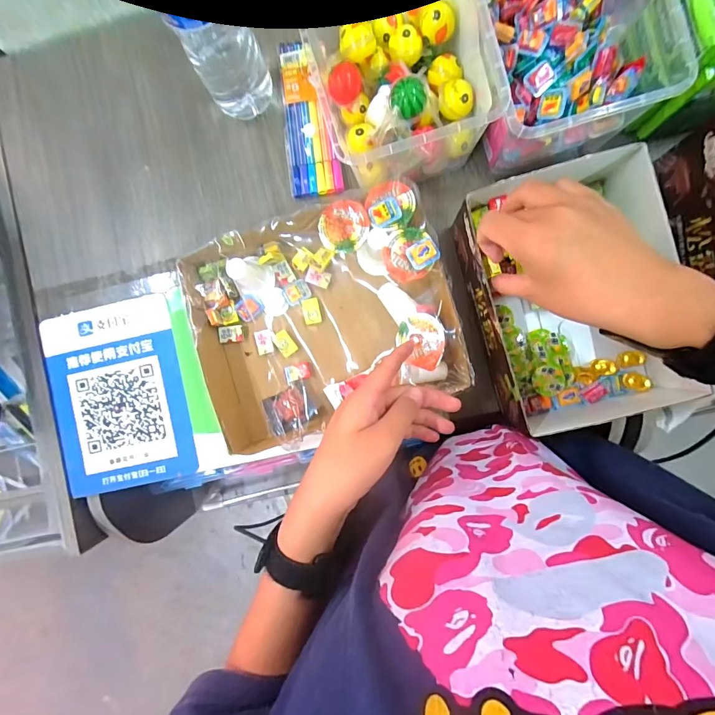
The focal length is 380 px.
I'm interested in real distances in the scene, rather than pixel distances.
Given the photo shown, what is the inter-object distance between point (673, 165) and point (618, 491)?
313mm

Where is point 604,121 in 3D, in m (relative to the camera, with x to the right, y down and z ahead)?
(0.215, -0.205, 0.334)

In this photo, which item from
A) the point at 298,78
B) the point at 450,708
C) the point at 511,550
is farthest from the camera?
the point at 298,78

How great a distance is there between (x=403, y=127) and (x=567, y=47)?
16.5cm

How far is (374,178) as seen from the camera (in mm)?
380

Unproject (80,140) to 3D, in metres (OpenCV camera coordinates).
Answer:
(-0.310, -0.243, 0.431)

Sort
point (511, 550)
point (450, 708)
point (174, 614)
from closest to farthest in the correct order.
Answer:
point (450, 708) < point (511, 550) < point (174, 614)

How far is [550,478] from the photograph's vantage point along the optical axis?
0.817ft

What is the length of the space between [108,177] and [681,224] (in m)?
0.59

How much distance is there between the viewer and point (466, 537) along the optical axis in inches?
8.55

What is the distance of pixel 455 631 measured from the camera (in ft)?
0.55

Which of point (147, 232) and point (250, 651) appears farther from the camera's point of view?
point (147, 232)

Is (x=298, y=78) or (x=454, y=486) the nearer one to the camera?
(x=454, y=486)

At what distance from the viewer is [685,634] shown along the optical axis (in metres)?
0.15

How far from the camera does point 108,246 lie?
1.398ft

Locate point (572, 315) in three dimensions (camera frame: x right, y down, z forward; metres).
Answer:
(0.148, -0.029, 0.265)

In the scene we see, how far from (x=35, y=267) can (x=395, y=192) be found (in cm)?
40.9

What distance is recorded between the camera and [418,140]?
0.30 m

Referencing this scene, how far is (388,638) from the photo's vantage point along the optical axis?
0.554 ft

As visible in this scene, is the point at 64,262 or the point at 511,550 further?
the point at 64,262

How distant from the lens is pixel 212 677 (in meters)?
0.27

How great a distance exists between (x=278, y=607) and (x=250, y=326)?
0.26 m

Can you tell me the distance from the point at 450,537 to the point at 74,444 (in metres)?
0.42
